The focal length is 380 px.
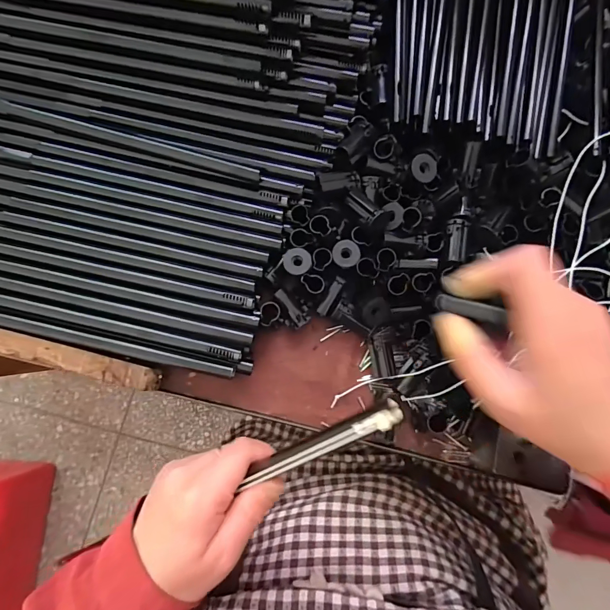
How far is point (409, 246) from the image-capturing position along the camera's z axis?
302mm

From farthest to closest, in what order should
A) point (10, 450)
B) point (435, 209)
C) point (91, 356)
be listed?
point (10, 450), point (435, 209), point (91, 356)

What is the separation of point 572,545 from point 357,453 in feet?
0.591

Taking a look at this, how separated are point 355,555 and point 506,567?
149 mm

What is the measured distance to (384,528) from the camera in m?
0.315

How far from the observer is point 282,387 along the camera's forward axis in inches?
12.16

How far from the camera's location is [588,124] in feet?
1.002

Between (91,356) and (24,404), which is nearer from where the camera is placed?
(91,356)

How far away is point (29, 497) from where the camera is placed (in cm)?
90.3

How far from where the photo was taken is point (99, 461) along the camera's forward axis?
97.0 cm

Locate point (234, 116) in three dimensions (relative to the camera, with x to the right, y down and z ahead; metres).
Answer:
(-0.058, -0.156, 0.311)

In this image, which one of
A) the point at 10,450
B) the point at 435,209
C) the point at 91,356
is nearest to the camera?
the point at 91,356

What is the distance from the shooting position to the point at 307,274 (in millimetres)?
289

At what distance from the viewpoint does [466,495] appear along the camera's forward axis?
1.218 feet

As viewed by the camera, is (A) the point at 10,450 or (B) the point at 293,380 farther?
(A) the point at 10,450

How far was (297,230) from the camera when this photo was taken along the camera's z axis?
11.67 inches

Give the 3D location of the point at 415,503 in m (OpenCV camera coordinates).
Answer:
(0.099, 0.178, 0.337)

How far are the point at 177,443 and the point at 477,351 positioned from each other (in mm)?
947

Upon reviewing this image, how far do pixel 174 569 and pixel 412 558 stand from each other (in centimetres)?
18.8

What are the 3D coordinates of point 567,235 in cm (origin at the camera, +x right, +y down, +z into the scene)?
(21.5, -5.7, 30.8)

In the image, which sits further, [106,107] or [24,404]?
[24,404]

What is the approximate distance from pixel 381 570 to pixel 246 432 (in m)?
0.195

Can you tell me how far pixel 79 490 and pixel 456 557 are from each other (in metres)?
0.989
